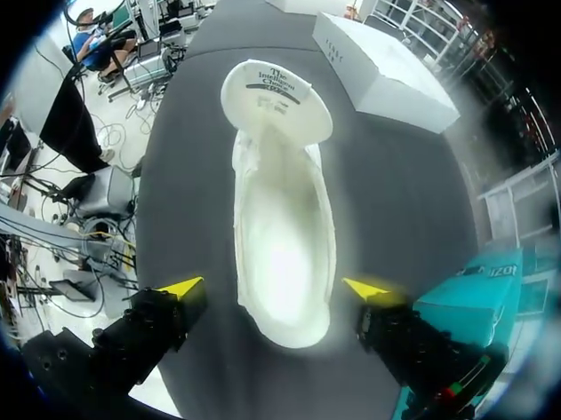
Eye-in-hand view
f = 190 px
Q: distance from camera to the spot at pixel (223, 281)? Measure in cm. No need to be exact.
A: Around 20 centimetres.
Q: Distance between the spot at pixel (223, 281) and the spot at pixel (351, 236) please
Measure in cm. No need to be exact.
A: About 17 centimetres, straight-line.
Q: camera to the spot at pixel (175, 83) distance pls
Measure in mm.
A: I'd say 279 millimetres.
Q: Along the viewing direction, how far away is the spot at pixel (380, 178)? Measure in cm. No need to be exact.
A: Its depth is about 26 centimetres.
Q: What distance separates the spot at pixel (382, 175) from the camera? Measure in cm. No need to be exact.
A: Roughly 27 centimetres.
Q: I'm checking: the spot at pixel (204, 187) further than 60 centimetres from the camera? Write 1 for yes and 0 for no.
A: 0
